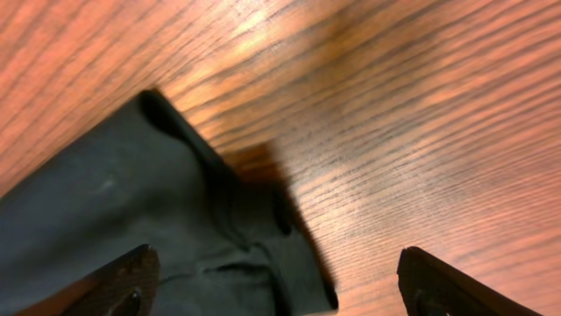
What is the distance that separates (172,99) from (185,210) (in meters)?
0.07

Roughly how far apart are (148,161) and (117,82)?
4.3cm

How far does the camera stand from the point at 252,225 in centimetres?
16.4

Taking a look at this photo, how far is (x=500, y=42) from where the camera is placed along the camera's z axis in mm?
111

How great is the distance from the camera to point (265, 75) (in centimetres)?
12.9

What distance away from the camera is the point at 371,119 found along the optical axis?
0.435 ft

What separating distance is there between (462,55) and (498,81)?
0.065 feet

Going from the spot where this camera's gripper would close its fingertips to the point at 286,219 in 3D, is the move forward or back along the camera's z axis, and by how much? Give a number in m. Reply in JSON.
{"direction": "forward", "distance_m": 0.071}

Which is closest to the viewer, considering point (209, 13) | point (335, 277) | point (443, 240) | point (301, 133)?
point (209, 13)

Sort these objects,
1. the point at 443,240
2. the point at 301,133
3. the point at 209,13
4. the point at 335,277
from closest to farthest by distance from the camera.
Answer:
the point at 209,13 < the point at 301,133 < the point at 443,240 < the point at 335,277

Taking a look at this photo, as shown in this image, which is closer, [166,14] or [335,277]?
[166,14]

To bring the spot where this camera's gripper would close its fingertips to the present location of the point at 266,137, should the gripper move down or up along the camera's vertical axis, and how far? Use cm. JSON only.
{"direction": "up", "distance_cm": 4.5}

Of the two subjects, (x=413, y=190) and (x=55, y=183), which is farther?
(x=55, y=183)

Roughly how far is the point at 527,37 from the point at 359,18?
6.5cm

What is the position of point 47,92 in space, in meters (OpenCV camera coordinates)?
(-0.119, -0.033, 0.146)

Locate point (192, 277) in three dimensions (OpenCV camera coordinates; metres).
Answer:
(-0.060, 0.085, 0.199)

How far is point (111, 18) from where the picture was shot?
0.409 ft

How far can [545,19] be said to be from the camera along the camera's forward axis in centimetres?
10.6

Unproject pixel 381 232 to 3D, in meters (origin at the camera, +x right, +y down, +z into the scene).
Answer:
(0.060, 0.043, 0.163)

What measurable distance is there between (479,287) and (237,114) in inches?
4.39

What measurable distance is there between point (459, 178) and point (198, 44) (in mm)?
141

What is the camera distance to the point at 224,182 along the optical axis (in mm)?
159

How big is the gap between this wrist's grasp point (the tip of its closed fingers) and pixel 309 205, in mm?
68

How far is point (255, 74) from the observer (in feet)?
0.42

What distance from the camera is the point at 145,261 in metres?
0.09

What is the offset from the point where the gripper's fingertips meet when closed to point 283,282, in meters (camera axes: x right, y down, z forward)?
(0.004, 0.049, 0.096)
